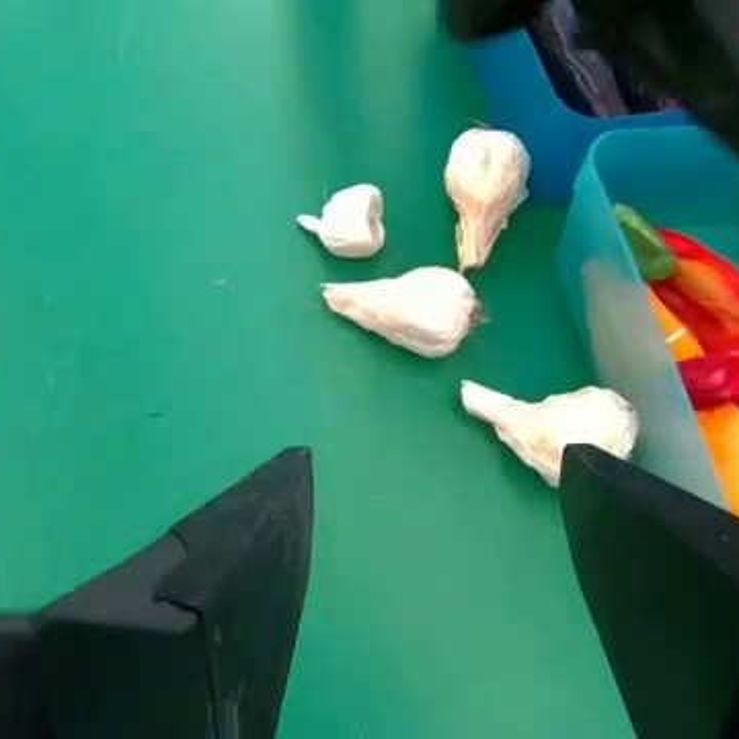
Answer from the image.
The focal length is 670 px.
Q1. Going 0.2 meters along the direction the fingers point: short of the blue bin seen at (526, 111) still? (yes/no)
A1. Yes.

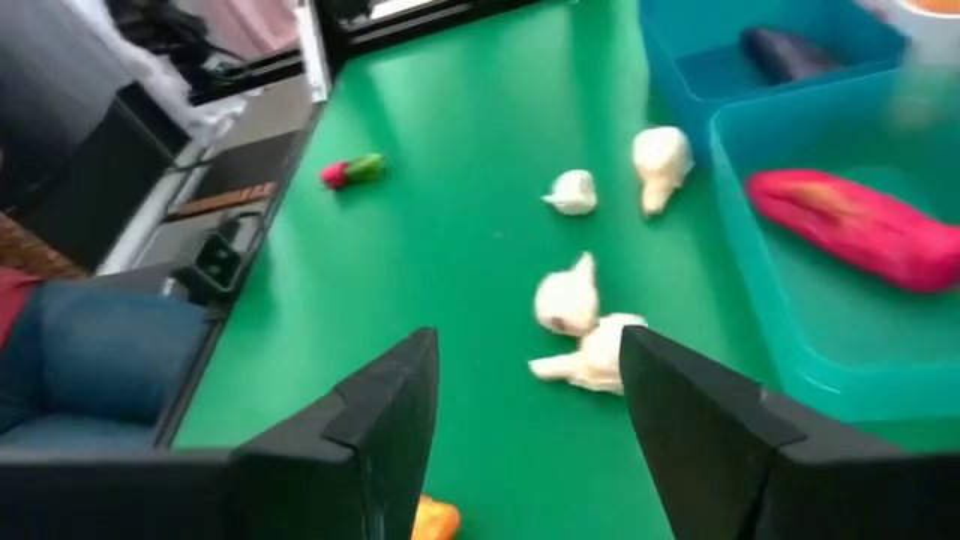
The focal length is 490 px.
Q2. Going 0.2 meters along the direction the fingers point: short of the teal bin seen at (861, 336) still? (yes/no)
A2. No.

